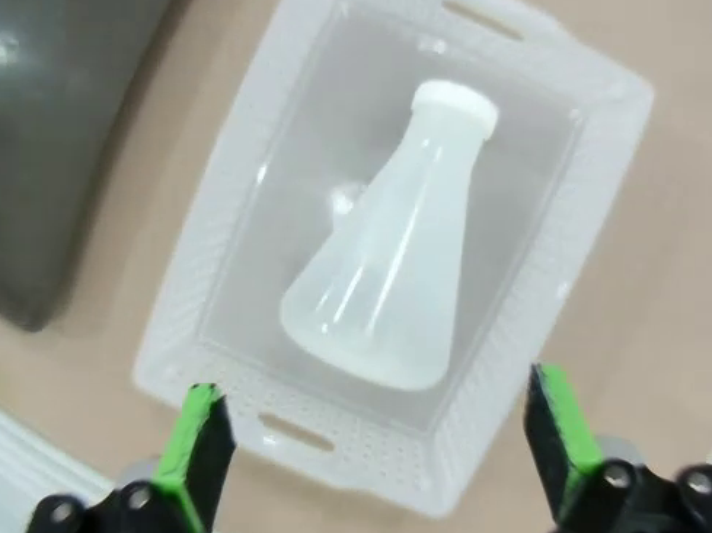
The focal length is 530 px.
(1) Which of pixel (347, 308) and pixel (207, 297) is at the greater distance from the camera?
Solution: Pixel (207, 297)
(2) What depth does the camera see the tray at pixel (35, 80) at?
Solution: Approx. 34.9 cm
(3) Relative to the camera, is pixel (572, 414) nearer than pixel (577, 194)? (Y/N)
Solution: Y
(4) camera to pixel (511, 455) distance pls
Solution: Approx. 37.5 cm
